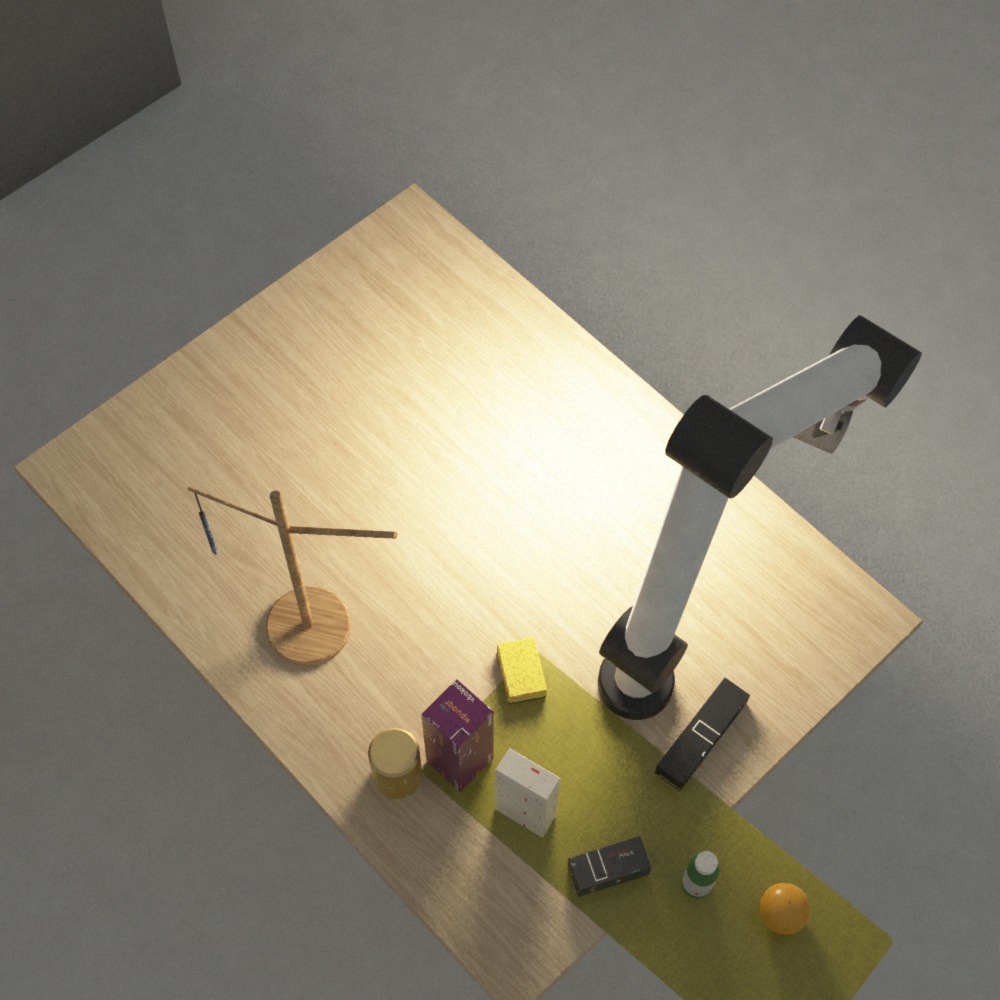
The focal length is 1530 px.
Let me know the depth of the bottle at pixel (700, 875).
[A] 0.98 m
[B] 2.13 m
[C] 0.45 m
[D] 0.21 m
B

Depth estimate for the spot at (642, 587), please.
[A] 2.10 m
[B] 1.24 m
A

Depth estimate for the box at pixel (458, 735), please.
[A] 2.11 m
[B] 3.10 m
A

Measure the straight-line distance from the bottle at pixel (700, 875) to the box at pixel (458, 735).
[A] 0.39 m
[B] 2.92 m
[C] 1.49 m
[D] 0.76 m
A

